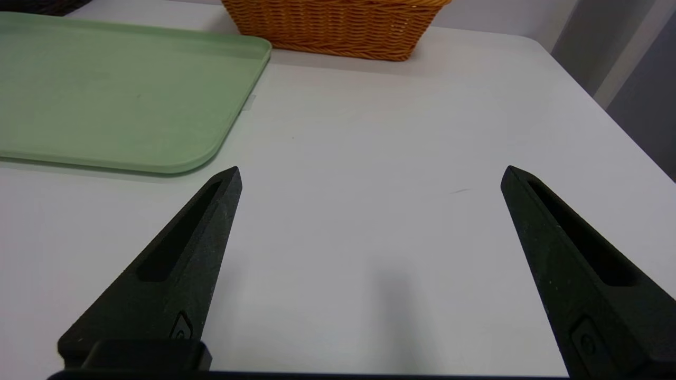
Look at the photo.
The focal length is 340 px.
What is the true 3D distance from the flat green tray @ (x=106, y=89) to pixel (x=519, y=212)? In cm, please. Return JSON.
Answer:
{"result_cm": 38.6}
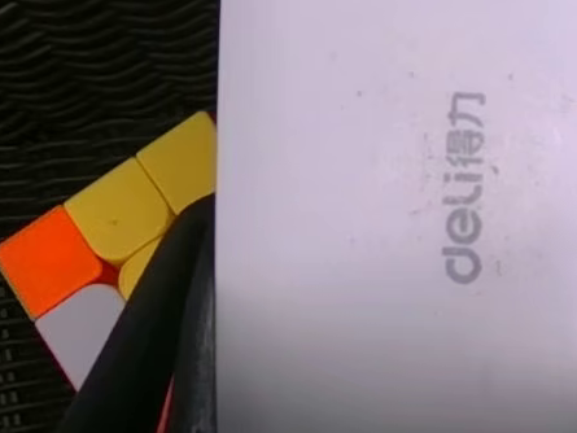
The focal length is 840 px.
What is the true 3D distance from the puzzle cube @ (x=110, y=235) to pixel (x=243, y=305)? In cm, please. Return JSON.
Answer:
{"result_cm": 8.9}
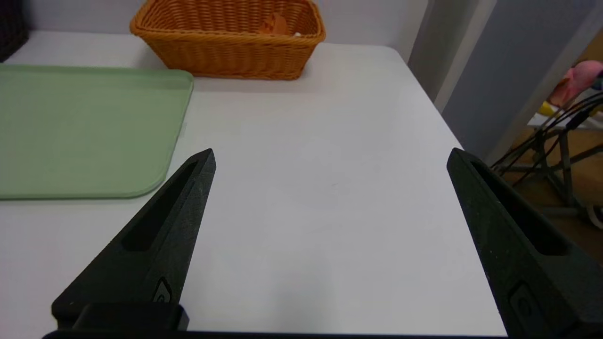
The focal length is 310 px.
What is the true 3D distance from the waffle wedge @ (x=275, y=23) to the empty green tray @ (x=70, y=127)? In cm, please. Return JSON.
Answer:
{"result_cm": 34.1}
